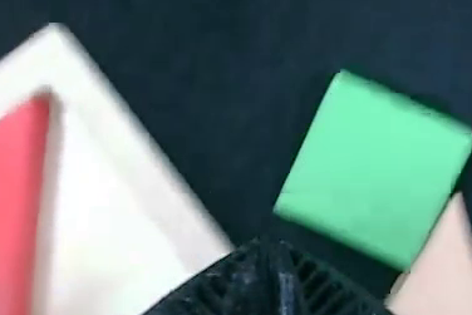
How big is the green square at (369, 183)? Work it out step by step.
Actual span ≈ 3.5 cm
Endpoints: (343, 241), (409, 99)
Apparent span = √((409 - 343)² + (241 - 99)²) = 157 px
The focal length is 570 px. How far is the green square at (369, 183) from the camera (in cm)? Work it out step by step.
Depth = focal length · actual span / apparent span = 570 · 3.5 / 157 = 12.7 cm
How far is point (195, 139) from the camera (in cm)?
14.0
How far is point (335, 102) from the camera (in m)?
0.13
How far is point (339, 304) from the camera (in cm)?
11.0
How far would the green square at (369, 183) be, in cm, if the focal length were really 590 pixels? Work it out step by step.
Depth = focal length · actual span / apparent span = 590 · 3.5 / 157 = 13.2 cm
